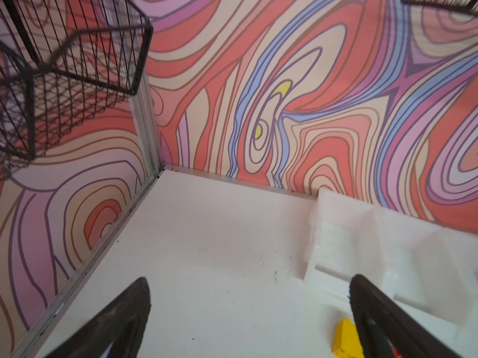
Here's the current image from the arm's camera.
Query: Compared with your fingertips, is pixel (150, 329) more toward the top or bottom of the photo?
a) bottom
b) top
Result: a
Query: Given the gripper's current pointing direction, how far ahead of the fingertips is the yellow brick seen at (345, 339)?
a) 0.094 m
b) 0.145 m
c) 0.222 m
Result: a
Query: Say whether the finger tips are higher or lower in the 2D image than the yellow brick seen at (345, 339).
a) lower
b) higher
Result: b
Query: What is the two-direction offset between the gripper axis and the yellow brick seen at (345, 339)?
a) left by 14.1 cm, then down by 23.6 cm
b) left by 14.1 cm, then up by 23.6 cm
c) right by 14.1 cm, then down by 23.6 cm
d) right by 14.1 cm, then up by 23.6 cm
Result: c
